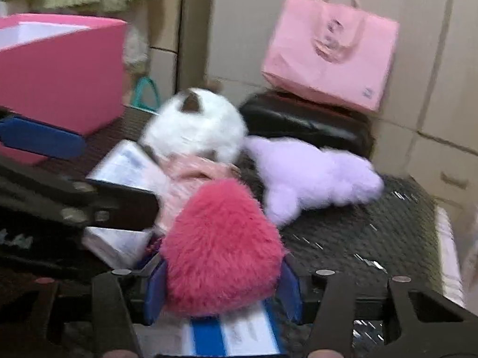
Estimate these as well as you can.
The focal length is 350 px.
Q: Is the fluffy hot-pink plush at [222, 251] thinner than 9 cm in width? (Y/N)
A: Y
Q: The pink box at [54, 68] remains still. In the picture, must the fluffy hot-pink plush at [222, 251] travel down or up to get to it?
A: Up
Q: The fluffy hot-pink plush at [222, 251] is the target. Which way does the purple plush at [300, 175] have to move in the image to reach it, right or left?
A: Left
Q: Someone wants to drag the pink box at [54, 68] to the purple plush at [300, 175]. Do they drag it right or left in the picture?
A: Right
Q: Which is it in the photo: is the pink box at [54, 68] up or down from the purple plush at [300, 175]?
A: Up
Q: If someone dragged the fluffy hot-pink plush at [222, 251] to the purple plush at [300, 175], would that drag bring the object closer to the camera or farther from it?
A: Farther
